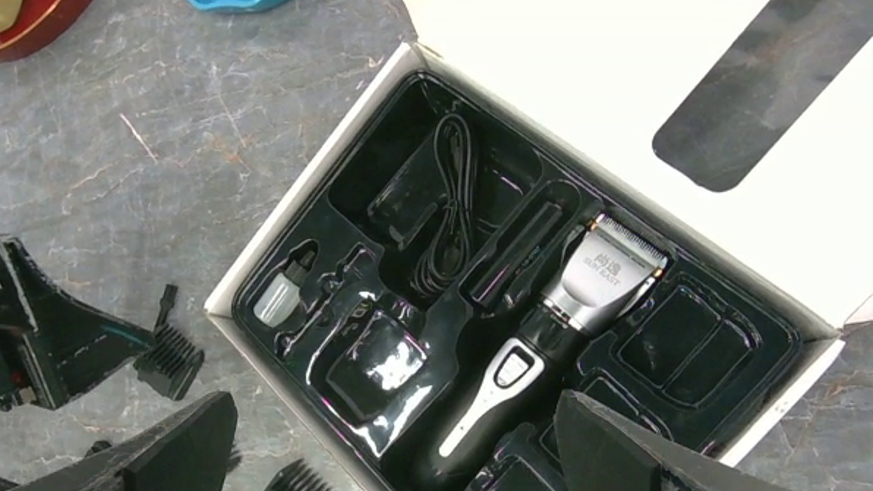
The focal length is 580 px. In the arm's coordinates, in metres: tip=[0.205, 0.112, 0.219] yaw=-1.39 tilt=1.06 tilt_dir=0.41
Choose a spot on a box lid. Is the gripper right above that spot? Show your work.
Box lid: pixel (601, 53)
Going straight down, the gripper lands at: (514, 407)
Error right in the image ≈ 0.054 m
Error up in the image ≈ 0.177 m
Image right, in the arm's axes = (cos(yaw), sin(yaw)) = (cos(-1.39), sin(-1.39)) = (0.180, -0.984)
Image up, in the arm's axes = (-sin(yaw), cos(yaw)) = (0.984, 0.180)
Move = error right × image right + error up × image up = 0.054 × (0.180, -0.984) + 0.177 × (0.984, 0.180) = (0.184, -0.021) m
Target = tip + move = (0.205, 0.112) + (0.184, -0.021) = (0.389, 0.091) m
Distance to move = √(0.184² + (-0.021)²) = 0.185 m
Lined up (within 0.02 m)? 0.185 ≥ 0.02, so no
